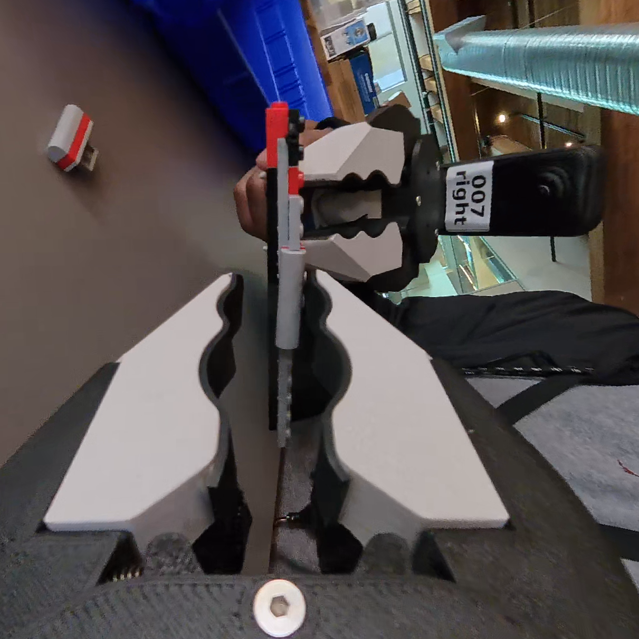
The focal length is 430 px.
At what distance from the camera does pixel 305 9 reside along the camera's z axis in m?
1.408

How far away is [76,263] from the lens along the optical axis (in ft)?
0.516

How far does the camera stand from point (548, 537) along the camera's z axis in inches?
2.55

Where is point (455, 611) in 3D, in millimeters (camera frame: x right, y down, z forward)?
(16, 34, 52)

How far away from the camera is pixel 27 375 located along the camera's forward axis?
122 millimetres

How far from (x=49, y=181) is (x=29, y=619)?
156 mm

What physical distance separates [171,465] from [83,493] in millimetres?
14

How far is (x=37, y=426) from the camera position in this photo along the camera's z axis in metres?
0.120

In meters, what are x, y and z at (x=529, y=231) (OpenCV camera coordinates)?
(0.112, -0.048, 0.245)

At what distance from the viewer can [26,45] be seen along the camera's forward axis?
0.164 metres

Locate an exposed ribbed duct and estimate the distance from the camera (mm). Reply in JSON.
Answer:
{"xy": [566, 67], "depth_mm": 3226}

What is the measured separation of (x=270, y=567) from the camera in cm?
25.3

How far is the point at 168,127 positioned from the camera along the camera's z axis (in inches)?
11.26

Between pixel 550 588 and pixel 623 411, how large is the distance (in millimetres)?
325

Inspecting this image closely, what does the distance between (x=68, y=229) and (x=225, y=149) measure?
281 mm
